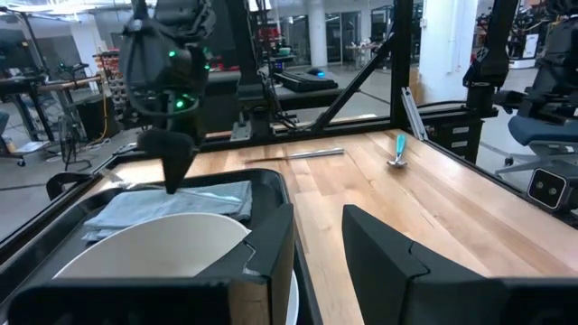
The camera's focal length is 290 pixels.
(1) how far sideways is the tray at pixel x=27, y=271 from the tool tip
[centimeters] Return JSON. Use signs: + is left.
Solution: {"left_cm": 33.5}
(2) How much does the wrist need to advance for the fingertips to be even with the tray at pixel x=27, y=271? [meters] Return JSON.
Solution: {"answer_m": 0.193}
